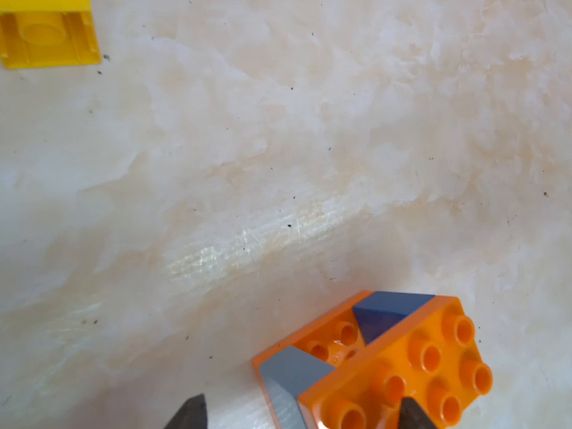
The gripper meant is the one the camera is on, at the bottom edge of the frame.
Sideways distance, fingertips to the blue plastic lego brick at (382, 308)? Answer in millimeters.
Around 33 mm to the right.

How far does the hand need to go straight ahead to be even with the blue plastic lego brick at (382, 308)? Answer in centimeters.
Approx. 4.7 cm.

